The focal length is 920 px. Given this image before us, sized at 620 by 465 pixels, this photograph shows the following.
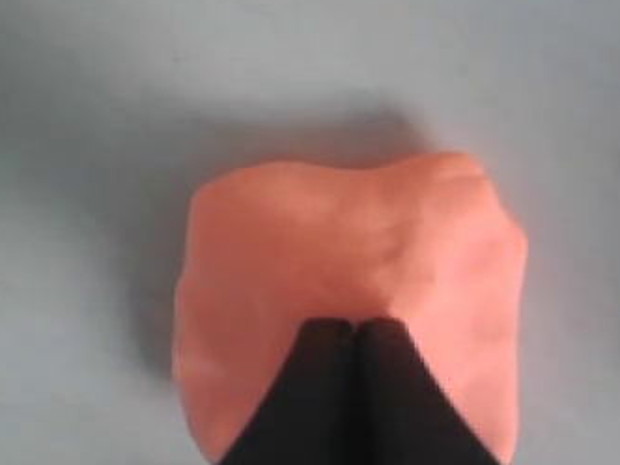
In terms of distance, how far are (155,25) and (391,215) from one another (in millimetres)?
46

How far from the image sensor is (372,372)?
101 millimetres

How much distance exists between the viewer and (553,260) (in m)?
0.140

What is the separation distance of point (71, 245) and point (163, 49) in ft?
0.114

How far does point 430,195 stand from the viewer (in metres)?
0.127

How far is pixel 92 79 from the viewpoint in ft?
0.457

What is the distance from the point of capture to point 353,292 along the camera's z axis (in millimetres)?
124

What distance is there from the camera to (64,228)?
0.147m

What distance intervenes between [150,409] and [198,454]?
0.036ft

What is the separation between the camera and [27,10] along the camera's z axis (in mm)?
137

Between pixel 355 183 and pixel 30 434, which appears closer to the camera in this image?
pixel 355 183

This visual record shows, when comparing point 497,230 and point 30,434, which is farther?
point 30,434

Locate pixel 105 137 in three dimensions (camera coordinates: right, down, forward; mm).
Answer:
(-31, -15, 142)

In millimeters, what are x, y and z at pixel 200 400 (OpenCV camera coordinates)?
(-16, 24, 139)

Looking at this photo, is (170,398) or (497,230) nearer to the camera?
(497,230)

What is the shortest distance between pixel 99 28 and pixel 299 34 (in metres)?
0.030

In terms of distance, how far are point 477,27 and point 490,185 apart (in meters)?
0.023

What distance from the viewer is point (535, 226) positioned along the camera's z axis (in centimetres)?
13.9

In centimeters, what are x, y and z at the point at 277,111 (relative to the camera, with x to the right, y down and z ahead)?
(-0.5, -1.8, 13.8)

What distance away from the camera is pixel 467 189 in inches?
5.04

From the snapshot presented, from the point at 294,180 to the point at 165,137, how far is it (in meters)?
0.024
